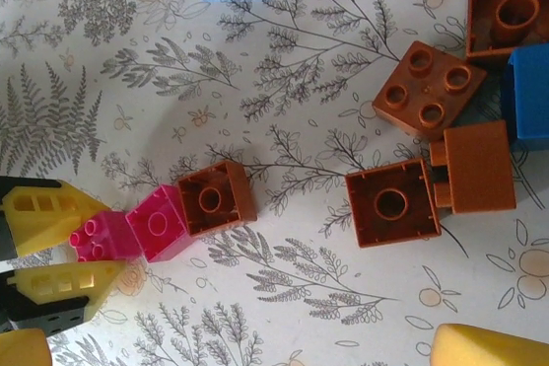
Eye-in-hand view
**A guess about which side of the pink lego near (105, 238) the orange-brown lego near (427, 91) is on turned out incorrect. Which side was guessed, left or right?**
left

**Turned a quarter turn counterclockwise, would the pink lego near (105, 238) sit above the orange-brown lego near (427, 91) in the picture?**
no

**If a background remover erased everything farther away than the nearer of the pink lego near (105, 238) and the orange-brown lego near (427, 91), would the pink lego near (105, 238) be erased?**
yes

